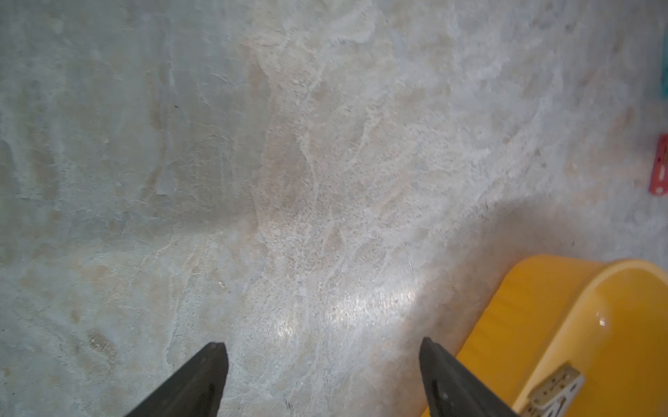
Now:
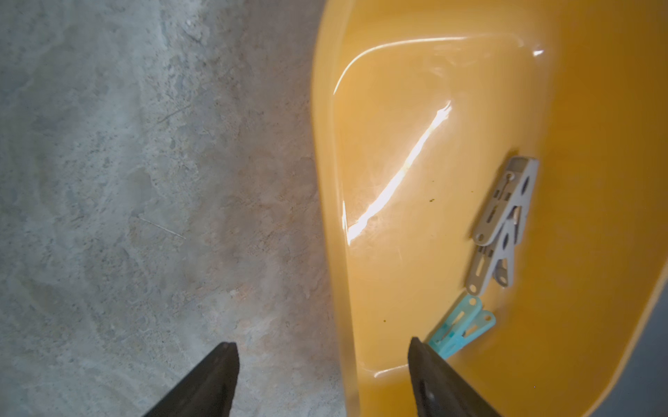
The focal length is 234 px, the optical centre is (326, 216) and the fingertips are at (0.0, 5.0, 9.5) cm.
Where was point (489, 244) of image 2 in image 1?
[540, 409]
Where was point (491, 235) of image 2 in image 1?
[545, 404]
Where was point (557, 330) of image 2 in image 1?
out of view
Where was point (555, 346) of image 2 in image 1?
out of view
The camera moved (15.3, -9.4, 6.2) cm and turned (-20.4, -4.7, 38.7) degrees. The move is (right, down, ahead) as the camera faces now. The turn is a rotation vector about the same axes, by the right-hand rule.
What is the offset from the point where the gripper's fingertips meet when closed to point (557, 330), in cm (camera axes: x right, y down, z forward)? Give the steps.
In image 1: out of view, so can't triangulate
Estimated depth ≈ 14.9 cm
Right of the camera ≈ 14.8 cm
Down from the camera ≈ 6.8 cm
Offset = (right, down, depth) - fingertips = (14.8, 6.8, 14.9) - (0.0, 5.0, 9.5) = (14.8, 1.8, 5.4) cm
Would closing now pinch that exact spot? no
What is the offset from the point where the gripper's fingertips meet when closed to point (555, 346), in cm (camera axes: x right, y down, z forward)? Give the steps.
In image 1: out of view, so can't triangulate
Estimated depth ≈ 14.8 cm
Right of the camera ≈ 14.6 cm
Down from the camera ≈ 7.7 cm
Offset = (right, down, depth) - fingertips = (14.6, 7.7, 14.8) - (0.0, 5.0, 9.5) = (14.6, 2.7, 5.3) cm
Would closing now pinch that exact spot? no
